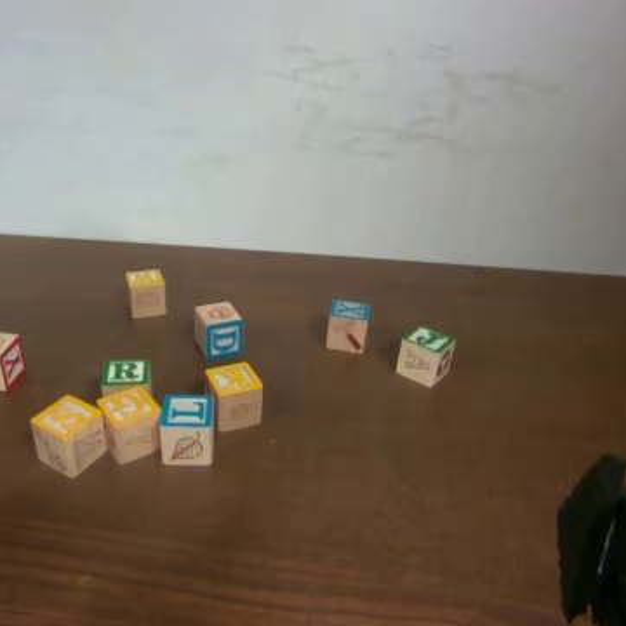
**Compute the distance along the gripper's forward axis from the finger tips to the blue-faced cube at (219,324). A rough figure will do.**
32 cm ahead.

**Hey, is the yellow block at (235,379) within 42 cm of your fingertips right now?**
Yes.

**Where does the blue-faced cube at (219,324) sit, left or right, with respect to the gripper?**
For the blue-faced cube at (219,324), it's left.

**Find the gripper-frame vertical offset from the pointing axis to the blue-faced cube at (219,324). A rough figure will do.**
It's 12 cm down in the gripper's frame.

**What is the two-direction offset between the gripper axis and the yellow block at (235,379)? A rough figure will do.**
It's 1 cm left and 12 cm down in the gripper's frame.

